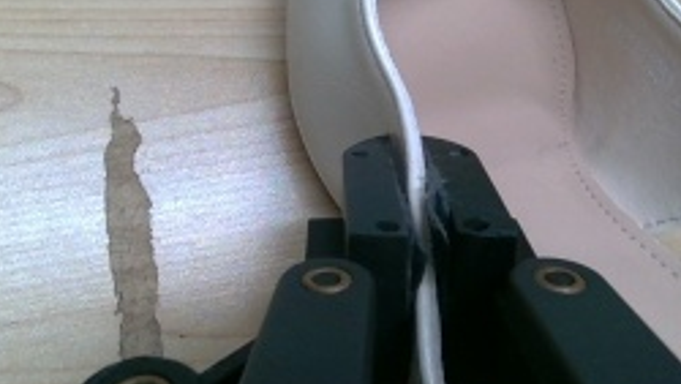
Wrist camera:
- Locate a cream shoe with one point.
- column 478, row 69
